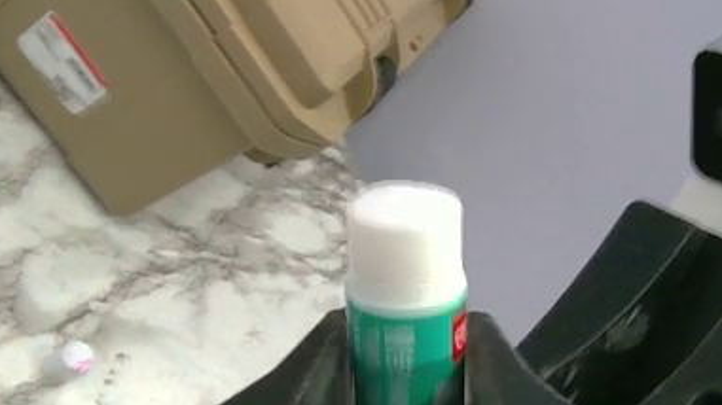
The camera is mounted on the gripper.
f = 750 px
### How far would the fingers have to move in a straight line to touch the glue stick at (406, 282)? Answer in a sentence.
Measured at the fingertips, my distance to the glue stick at (406, 282) is 38mm.

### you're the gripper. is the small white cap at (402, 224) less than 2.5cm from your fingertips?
No

